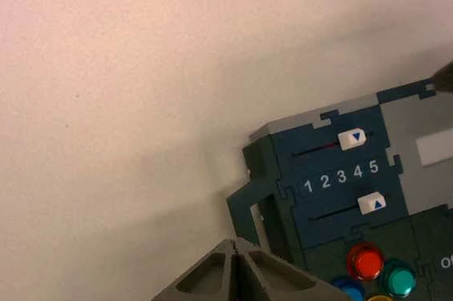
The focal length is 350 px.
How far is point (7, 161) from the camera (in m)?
0.35
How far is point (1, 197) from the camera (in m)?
0.35
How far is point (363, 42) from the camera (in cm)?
38.1
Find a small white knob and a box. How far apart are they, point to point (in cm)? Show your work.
Small white knob: at (352, 138), depth ≈ 27.6 cm
Box: at (344, 178), depth ≈ 29.1 cm
Difference in the image plane ≈ 3.1 cm
Depth difference = 29.1 − 27.6 = 1.5 cm
Total distance = √(difference in the image plane² + depth difference²) = √(3.1² + 1.5²) = 3.4 cm
